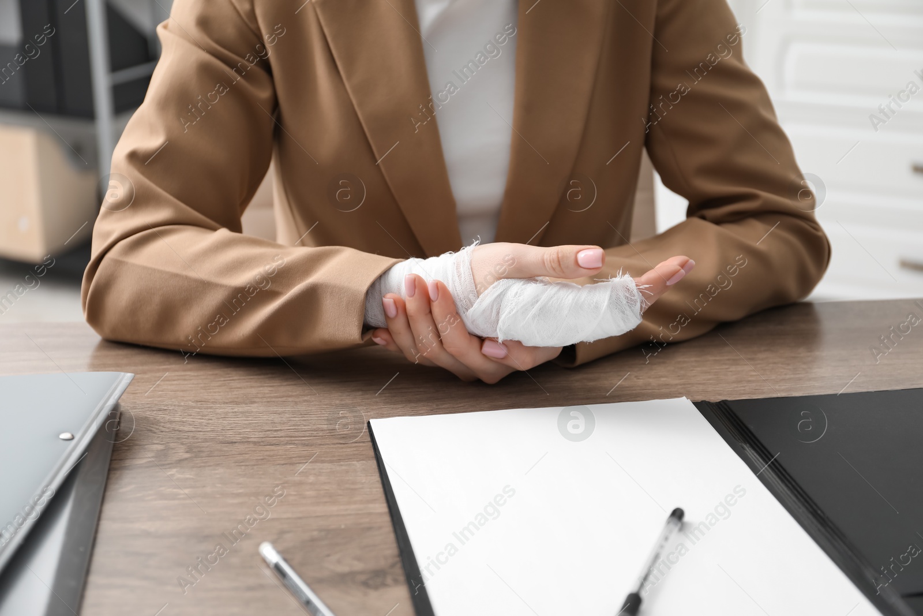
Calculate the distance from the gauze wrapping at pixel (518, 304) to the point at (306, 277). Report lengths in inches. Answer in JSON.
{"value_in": 5.9}
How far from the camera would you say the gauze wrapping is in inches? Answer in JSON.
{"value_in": 26.6}
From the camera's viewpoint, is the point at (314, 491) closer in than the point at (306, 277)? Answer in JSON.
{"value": true}
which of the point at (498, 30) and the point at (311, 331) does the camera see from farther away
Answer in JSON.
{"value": "point at (498, 30)"}
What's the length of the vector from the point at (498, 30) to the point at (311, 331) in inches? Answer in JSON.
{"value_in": 13.7}
